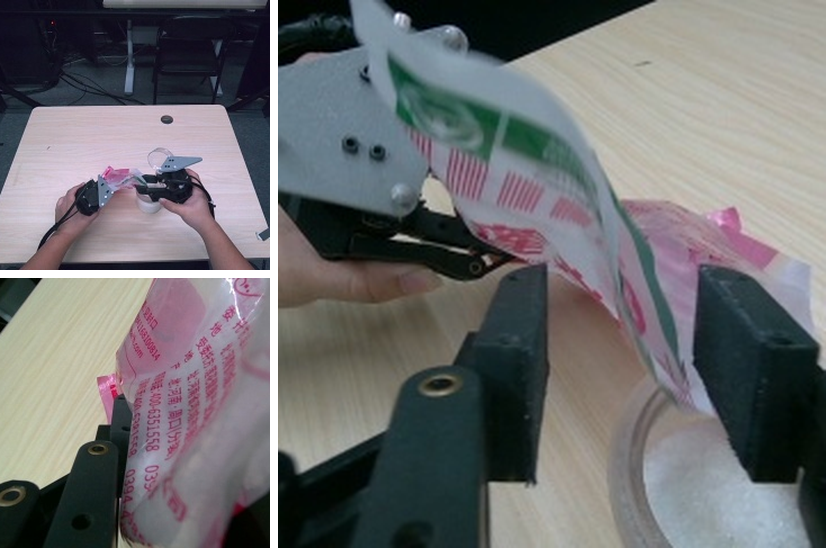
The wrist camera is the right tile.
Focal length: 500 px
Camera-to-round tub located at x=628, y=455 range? 134 mm
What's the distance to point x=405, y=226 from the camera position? 196 mm
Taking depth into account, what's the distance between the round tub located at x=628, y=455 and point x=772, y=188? 248 mm
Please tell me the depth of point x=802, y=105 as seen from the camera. 371 mm
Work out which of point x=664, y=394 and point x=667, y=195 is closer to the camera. point x=664, y=394
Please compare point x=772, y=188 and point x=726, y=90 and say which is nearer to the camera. point x=772, y=188
